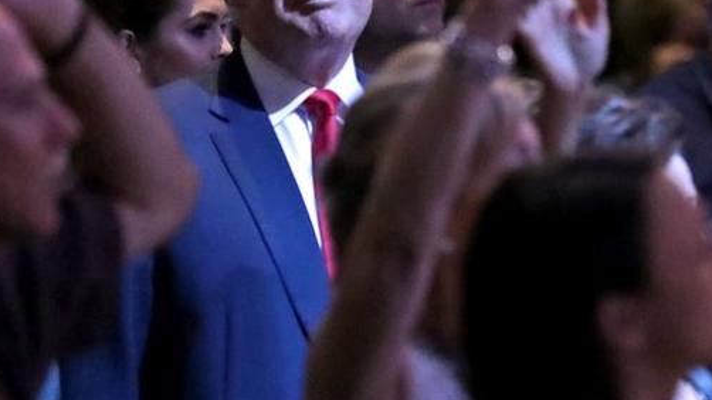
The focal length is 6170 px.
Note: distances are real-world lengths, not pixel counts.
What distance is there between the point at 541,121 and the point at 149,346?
81.7 inches

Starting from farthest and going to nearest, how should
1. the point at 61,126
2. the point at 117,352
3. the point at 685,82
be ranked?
the point at 685,82
the point at 117,352
the point at 61,126

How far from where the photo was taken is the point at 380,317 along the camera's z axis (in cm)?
662

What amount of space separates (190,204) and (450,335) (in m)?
0.35

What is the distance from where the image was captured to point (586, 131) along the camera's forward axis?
794 cm

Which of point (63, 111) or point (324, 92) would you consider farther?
point (324, 92)

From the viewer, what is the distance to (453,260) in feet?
22.9

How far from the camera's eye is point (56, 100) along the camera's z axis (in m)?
6.75

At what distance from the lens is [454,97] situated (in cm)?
664

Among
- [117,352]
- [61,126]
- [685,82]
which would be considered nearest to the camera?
[61,126]

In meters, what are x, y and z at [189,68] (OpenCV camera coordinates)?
(-0.32, -0.25, 11.86)

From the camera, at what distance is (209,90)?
33.3 feet

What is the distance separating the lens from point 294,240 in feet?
31.9

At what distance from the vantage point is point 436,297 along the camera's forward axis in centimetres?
715

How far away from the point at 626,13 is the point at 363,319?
11.6 m

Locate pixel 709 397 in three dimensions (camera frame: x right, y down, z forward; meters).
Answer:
(0.50, 0.28, 8.74)

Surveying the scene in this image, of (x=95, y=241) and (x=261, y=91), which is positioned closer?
(x=95, y=241)

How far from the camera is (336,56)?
10.3 metres

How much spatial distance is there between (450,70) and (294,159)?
3.44m

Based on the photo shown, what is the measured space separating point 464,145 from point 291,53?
142 inches

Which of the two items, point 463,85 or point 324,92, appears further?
point 324,92

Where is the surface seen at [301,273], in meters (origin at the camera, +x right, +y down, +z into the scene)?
(-0.09, 0.11, 9.66)

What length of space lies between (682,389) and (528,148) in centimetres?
85
